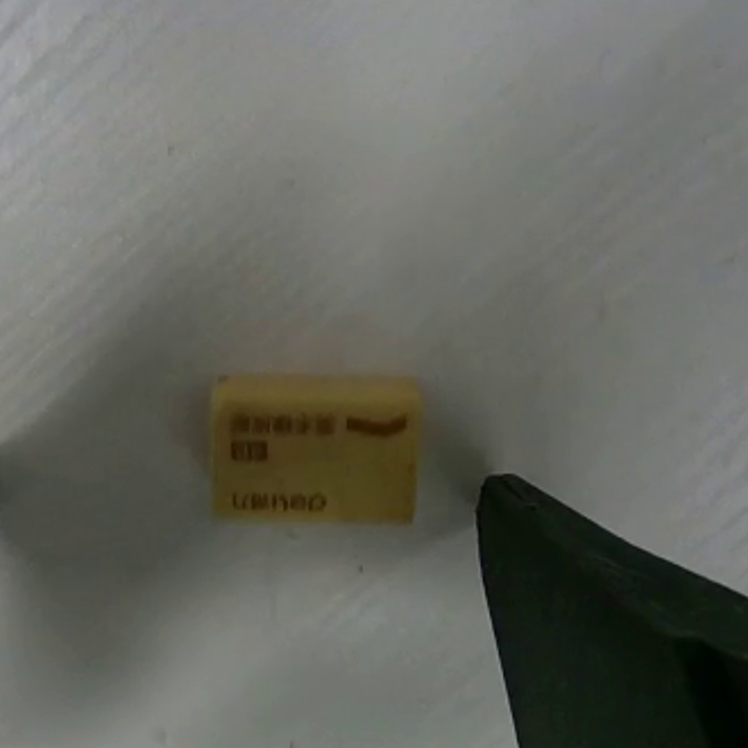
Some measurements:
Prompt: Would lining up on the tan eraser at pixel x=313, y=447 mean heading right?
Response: yes

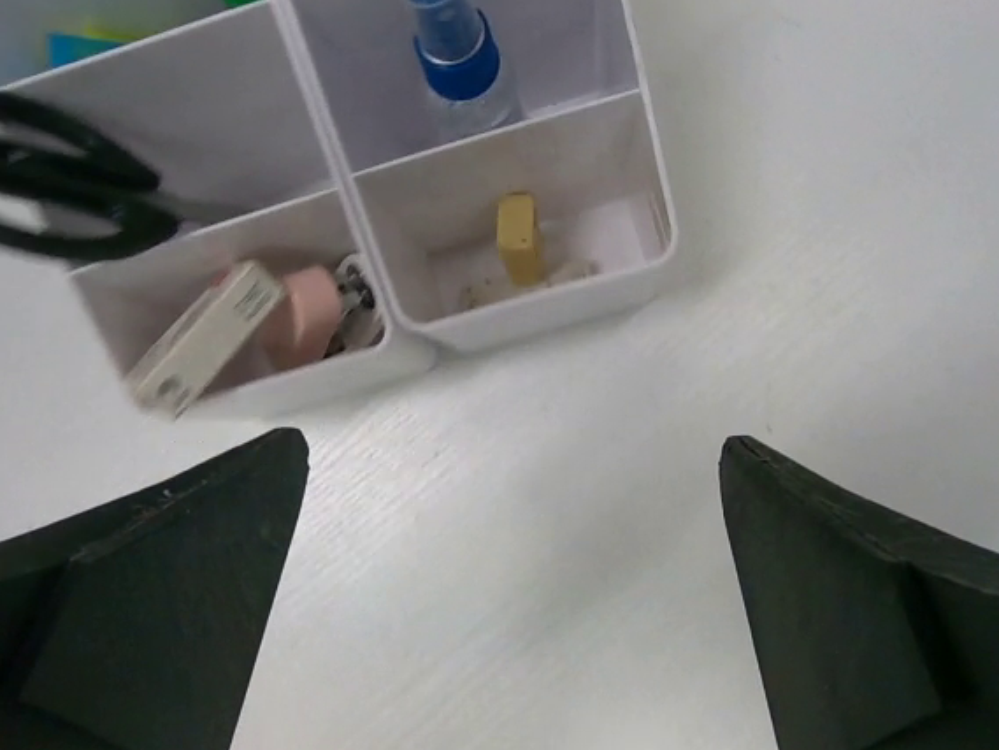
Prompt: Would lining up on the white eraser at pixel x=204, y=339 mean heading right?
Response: no

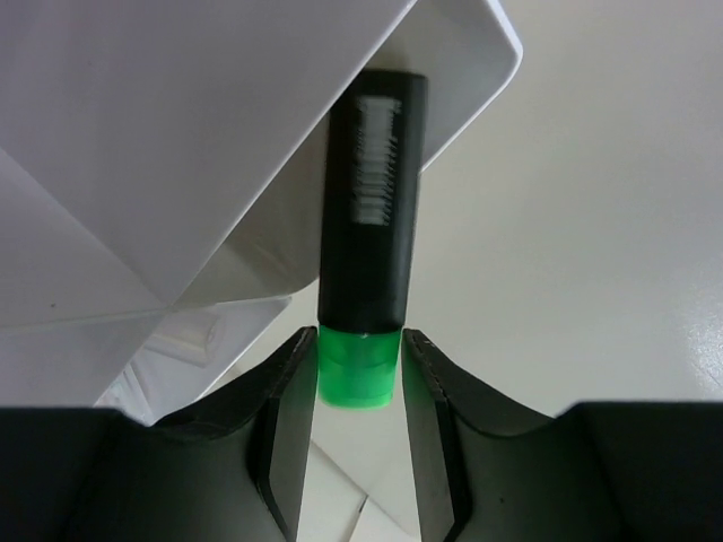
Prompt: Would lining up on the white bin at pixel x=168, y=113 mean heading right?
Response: no

